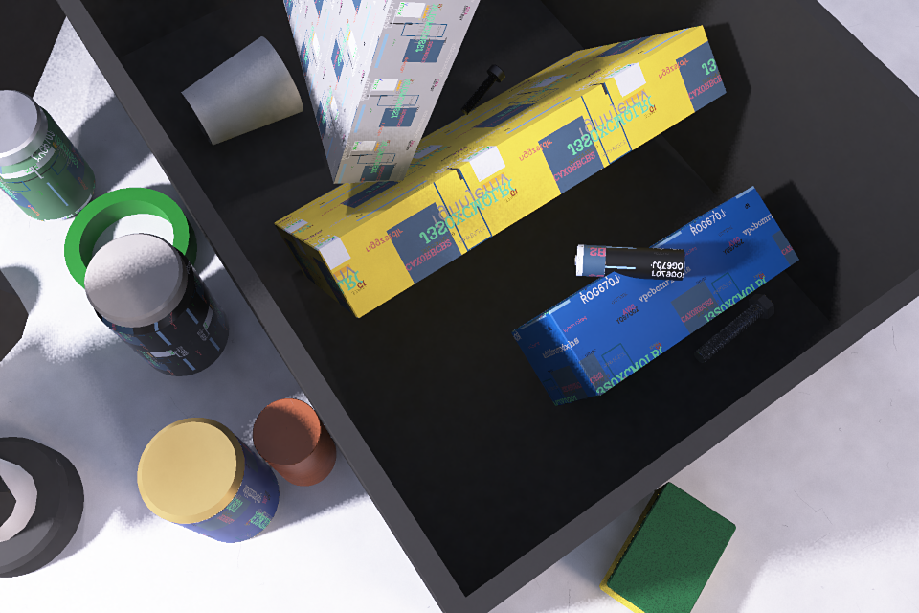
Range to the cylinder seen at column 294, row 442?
552 mm.
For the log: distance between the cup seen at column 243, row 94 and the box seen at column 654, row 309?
381 mm.
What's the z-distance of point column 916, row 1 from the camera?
804 mm.
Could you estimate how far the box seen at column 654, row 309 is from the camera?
546 mm.
